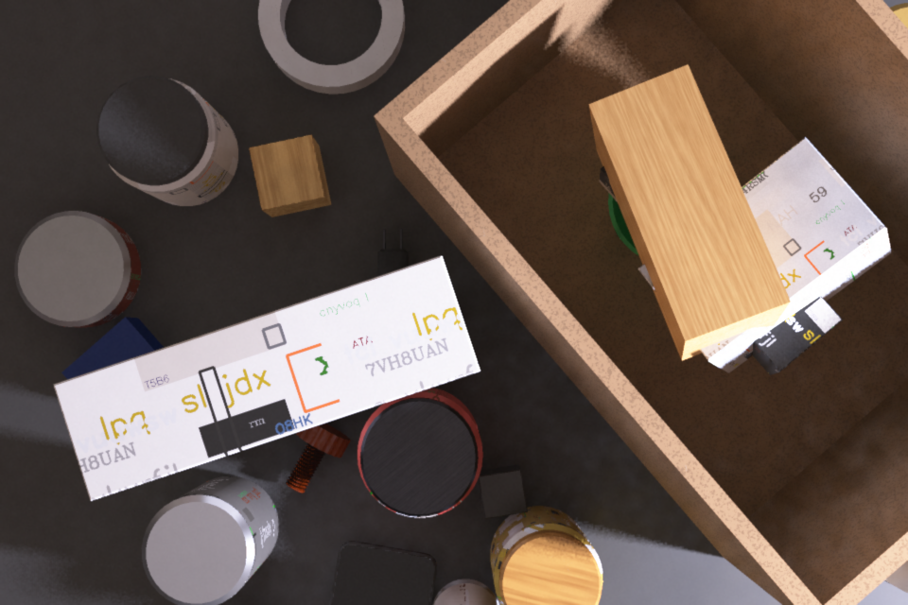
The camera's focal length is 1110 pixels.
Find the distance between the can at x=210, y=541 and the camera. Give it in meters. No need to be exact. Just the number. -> 0.72
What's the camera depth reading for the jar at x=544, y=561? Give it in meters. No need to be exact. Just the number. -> 0.72
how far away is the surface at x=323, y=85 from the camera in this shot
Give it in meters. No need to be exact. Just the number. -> 0.82
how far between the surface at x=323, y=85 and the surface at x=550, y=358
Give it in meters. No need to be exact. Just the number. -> 0.27
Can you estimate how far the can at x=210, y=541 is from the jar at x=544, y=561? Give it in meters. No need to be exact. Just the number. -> 0.22
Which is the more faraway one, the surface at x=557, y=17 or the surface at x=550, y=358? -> surface at x=550, y=358
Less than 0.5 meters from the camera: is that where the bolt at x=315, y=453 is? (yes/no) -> No.
